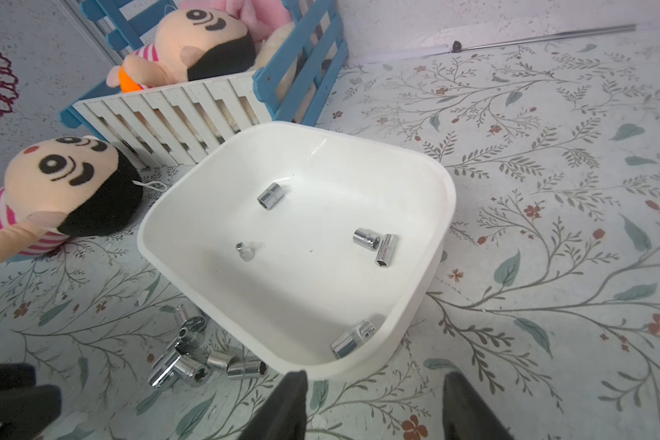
Input: Give the distance from the end effector fingertips to the storage box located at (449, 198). [cm] Leave out the unit.
Output: 12.2
